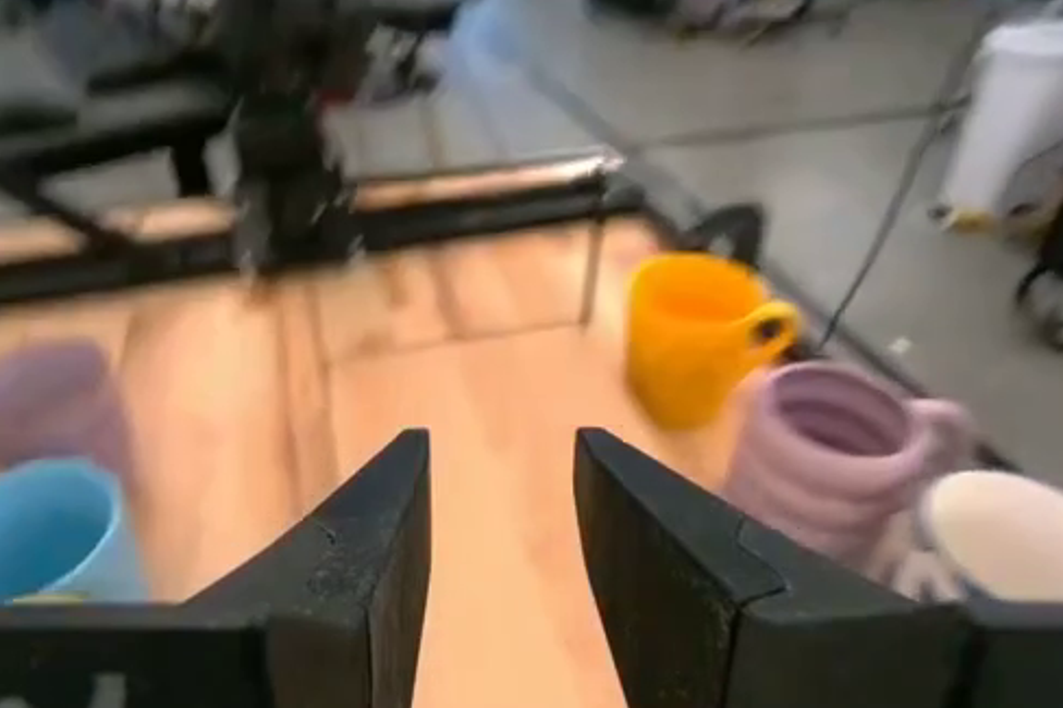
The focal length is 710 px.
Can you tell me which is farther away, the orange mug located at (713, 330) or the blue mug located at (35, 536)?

The orange mug

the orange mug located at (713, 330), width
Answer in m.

Roughly 0.113 meters

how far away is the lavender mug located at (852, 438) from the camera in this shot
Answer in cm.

Roughly 39.3 centimeters

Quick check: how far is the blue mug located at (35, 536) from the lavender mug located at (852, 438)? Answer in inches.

Roughly 17.7 inches

